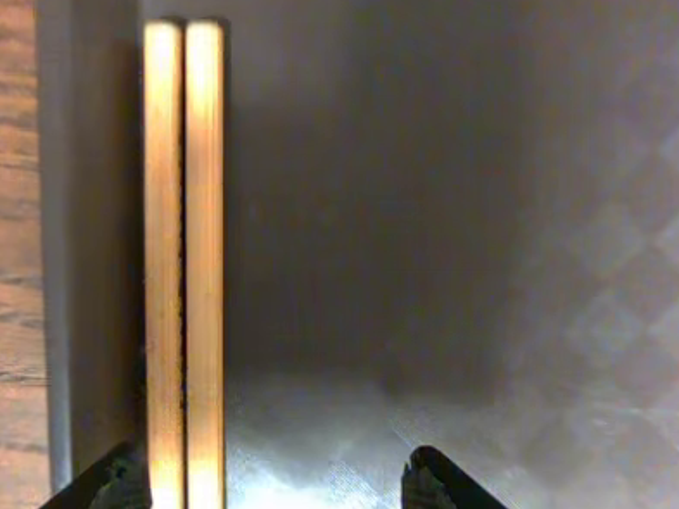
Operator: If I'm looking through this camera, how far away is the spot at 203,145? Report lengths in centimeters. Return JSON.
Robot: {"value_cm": 10.6}
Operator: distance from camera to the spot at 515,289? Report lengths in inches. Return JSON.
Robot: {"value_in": 4.5}
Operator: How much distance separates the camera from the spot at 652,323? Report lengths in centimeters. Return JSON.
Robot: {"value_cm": 11.8}
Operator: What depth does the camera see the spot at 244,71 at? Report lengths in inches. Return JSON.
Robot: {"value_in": 4.3}
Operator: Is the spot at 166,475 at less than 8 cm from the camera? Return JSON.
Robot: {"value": false}
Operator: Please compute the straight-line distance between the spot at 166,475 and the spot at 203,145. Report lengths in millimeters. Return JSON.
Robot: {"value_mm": 66}
